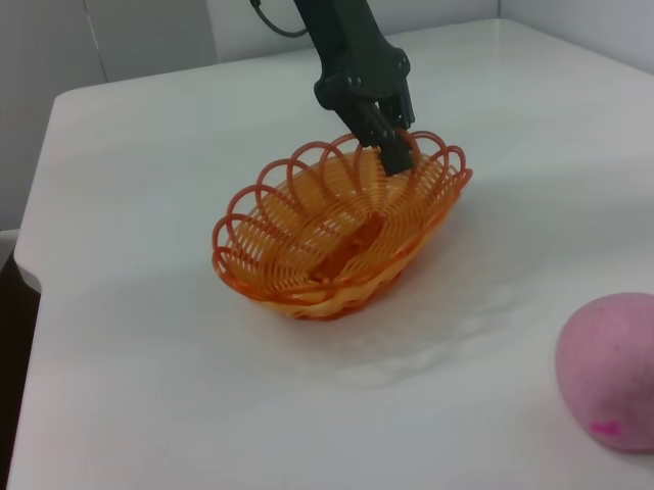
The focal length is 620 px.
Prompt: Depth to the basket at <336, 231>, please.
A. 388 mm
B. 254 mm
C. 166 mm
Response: A. 388 mm

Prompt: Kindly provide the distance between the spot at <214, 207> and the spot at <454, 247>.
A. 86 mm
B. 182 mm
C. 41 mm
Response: B. 182 mm

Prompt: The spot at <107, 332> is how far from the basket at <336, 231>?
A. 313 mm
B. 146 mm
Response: B. 146 mm

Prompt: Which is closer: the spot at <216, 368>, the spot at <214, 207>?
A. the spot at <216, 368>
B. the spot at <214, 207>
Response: A. the spot at <216, 368>

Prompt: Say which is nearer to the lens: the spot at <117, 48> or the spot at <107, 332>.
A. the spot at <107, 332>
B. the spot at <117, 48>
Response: A. the spot at <107, 332>

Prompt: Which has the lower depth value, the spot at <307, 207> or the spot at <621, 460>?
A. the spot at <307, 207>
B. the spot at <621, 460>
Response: B. the spot at <621, 460>

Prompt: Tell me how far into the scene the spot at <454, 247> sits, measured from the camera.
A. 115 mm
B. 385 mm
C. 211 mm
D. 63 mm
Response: B. 385 mm

